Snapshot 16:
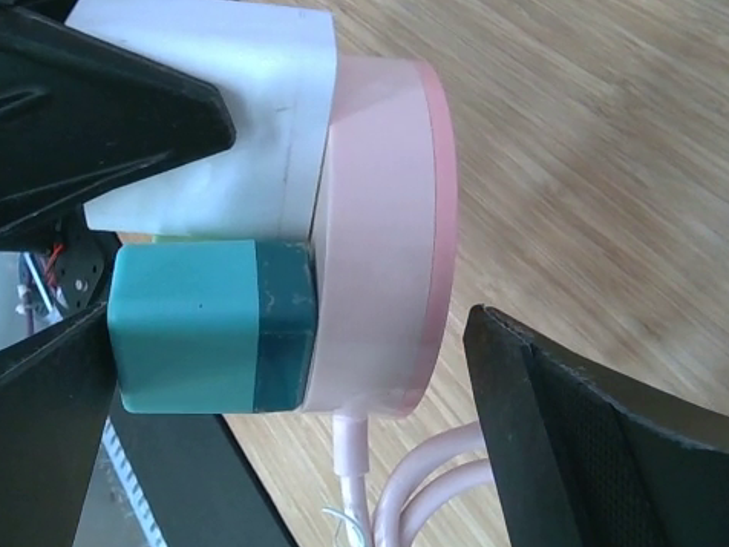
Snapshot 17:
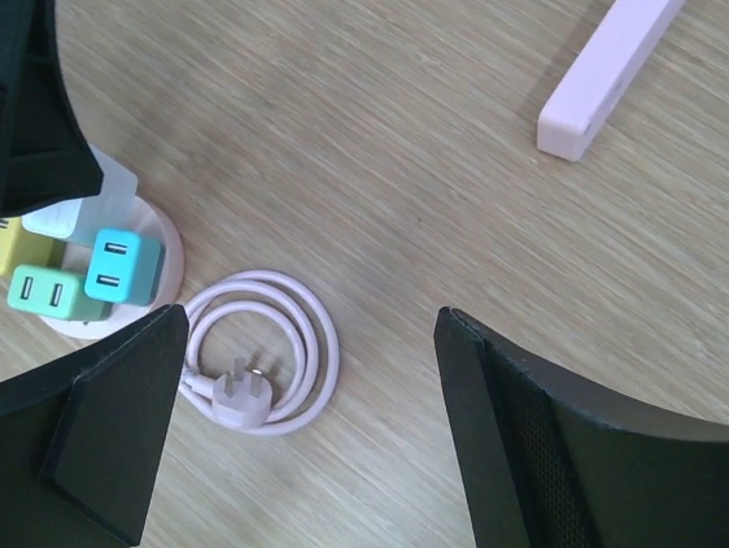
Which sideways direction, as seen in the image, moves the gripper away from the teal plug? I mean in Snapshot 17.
Right
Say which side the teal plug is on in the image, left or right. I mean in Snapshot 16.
Left
